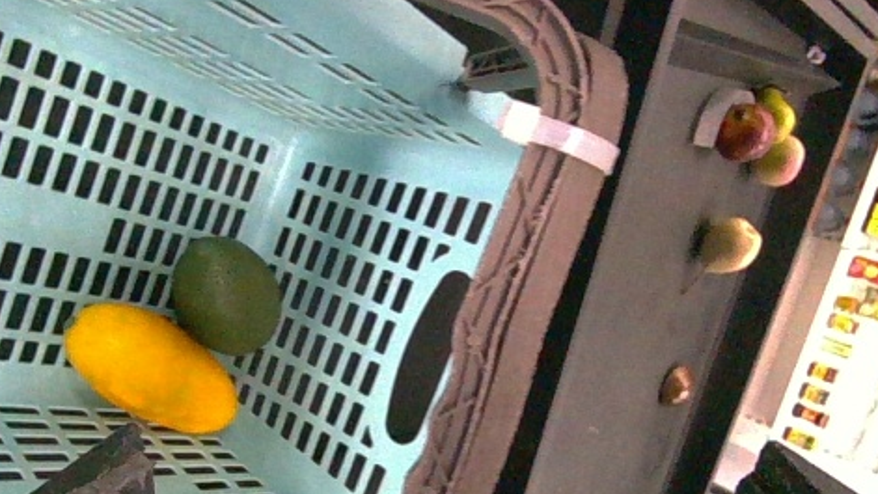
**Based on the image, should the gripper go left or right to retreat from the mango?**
Right

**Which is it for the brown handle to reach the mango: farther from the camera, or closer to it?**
Farther

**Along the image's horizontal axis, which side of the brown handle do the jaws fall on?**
Left

